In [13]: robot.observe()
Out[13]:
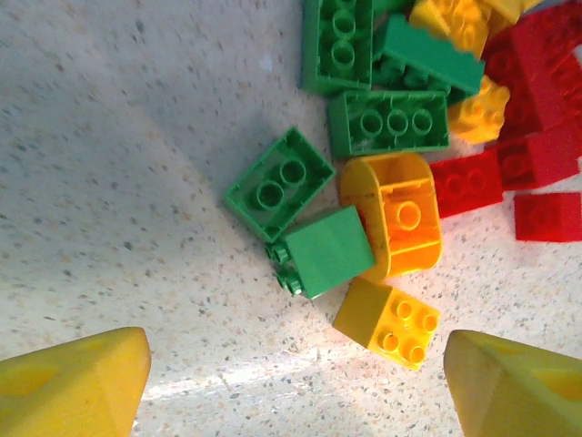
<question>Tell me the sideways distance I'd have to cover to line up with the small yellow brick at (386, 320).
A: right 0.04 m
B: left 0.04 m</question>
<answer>A</answer>
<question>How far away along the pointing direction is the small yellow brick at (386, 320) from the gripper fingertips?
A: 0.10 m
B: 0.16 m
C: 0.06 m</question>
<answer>C</answer>
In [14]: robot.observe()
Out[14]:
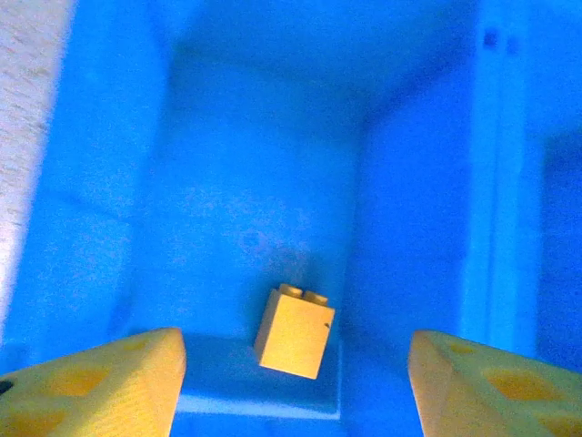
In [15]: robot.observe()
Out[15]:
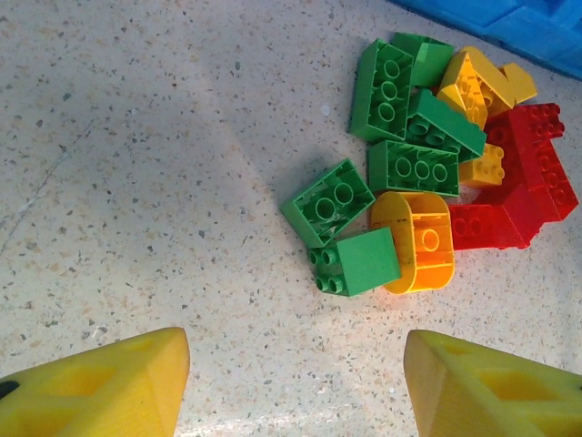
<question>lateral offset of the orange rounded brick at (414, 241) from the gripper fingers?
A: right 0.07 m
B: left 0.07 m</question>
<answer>A</answer>
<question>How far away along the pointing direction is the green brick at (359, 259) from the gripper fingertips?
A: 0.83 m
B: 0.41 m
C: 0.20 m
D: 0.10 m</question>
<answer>D</answer>
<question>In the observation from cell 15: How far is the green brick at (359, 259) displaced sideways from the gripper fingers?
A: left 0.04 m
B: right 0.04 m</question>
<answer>B</answer>
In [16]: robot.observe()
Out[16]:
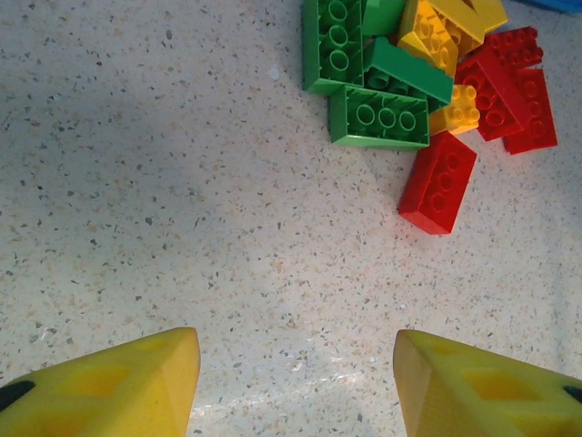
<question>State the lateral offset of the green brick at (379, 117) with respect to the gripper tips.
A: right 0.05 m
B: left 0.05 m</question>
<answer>A</answer>
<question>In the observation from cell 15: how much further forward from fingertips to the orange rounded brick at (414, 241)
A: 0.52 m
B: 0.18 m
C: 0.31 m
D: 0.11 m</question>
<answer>D</answer>
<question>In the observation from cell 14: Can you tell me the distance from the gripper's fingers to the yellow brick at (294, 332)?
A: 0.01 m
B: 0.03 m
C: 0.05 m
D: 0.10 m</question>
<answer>D</answer>
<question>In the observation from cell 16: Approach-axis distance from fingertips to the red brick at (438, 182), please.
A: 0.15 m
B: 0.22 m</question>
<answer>A</answer>
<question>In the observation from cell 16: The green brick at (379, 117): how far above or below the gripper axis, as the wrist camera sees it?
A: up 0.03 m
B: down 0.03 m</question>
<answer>A</answer>
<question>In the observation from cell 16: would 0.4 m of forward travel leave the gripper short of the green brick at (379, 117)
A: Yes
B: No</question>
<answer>B</answer>
